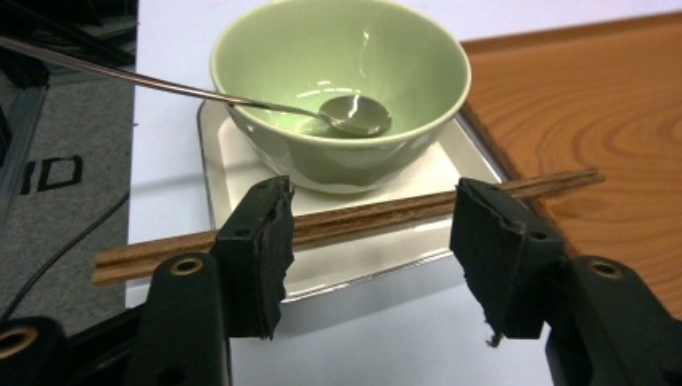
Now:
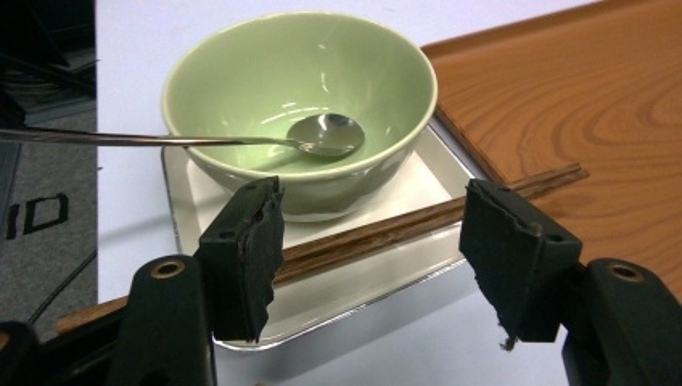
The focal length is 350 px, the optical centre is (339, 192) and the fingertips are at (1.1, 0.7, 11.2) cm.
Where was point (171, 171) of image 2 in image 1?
[205, 133]
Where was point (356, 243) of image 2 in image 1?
[377, 216]
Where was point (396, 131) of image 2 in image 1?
[422, 118]
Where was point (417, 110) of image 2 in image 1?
[446, 101]
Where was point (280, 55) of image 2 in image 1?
[323, 34]
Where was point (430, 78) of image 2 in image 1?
[464, 71]
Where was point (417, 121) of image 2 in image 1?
[444, 111]
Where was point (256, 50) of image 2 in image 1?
[301, 26]
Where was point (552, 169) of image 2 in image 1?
[569, 171]
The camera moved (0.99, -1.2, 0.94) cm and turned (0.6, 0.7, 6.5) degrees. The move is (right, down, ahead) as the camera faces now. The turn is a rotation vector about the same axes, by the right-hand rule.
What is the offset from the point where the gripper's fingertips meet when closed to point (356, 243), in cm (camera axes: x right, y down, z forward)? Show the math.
Same point in image 1: (377, 216)
Lens distortion: small
Corrected for the turn = (377, 216) rotated by (-0.6, -0.7, -6.5) degrees = (375, 215)
Parallax in y = 215 − 243 = -28 px
Pixels from centre = 215 − 192 = 23 px
Depth = (focal length × move down − pixels from centre × move ahead) ÷ parallax = (350 × (-1.2) − 23 × 0.94) ÷ (-28) = (-420 − 21.62) ÷ (-28) = -441.62 ÷ (-28) = 15.8 cm
Right of the camera = (x − centre x) × depth ÷ focal length = (356 − 339) × 15.8 ÷ 350 = 0.8 cm
Down from the camera = (y − centre y) × depth ÷ focal length = (243 − 192) × 15.8 ÷ 350 = 2.3 cm
Offset = (right, down, depth) − fingertips = (0.8, 2.3, 15.8) − (1.1, 0.7, 11.2) = (-0.3, 1.6, 4.6) cm
Would the fingertips close on that exact spot? no
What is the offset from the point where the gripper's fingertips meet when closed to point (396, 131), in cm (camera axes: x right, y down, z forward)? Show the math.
Same point in image 1: (422, 118)
Lens distortion: small
Corrected for the turn = (422, 118) rotated by (-0.6, -0.7, -6.5) degrees = (409, 113)
Parallax in y = 113 − 131 = -18 px
Pixels from centre = 113 − 192 = -79 px
Depth = (focal length × move down − pixels from centre × move ahead) ÷ parallax = (350 × (-1.2) − (-79) × 0.94) ÷ (-18) = (-420 − (-74.26)) ÷ (-18) = -345.74 ÷ (-18) = 19.2 cm
Right of the camera = (x − centre x) × depth ÷ focal length = (396 − 339) × 19.2 ÷ 350 = 3.1 cm
Down from the camera = (y − centre y) × depth ÷ focal length = (131 − 192) × 19.2 ÷ 350 = -3.3 cm
Offset = (right, down, depth) − fingertips = (3.1, -3.3, 19.2) − (1.1, 0.7, 11.2) = (2.0, -4.0, 8.0) cm
Would the fingertips close on that exact spot? no
